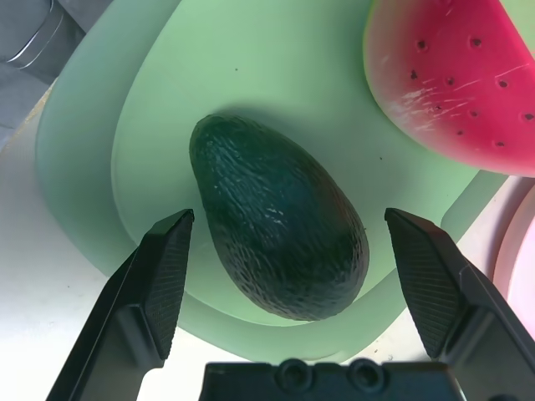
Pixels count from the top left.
### In the real world, how wide is the avocado @ (x=280, y=220)? No need to be exact. Don't use digits.
five centimetres

### How far back from the lens is the avocado @ (x=280, y=220)? No need to be exact. Don't use digits.
eleven centimetres

